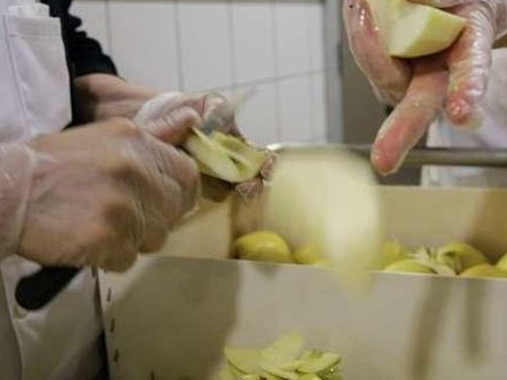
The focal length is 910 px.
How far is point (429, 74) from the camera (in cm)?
76.6
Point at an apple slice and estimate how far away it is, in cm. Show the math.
Pixel: (413, 26)
Endpoints: (371, 10), (454, 40)
Span in the image = √((454 − 371)² + (40 − 10)²) = 88 px
Physical span ≈ 7.3 cm
Distance from the camera = focal length × physical span ÷ span in the image = 910 × 7.3 ÷ 88 = 75.5 cm
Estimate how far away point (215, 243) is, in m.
1.05
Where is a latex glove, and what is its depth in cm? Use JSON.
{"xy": [85, 193], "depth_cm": 70.5}
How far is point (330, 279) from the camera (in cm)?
83.0
